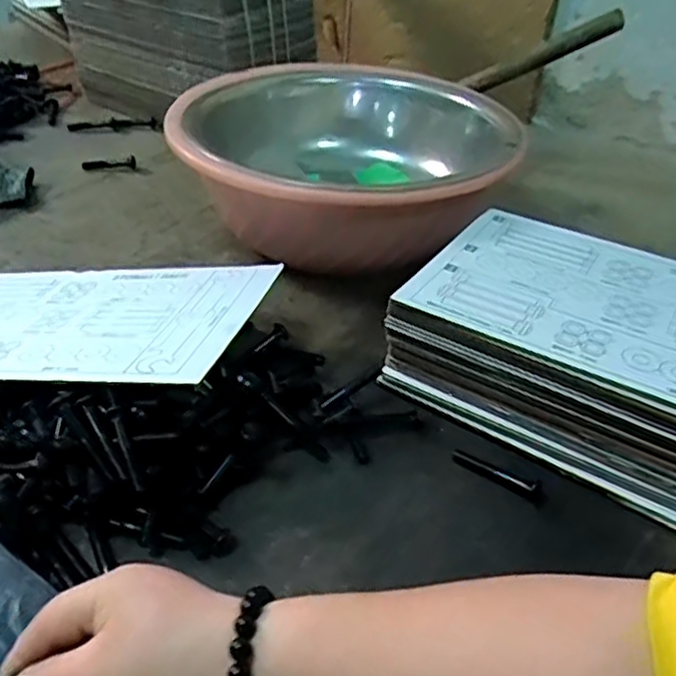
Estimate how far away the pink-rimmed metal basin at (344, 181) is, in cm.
76.0
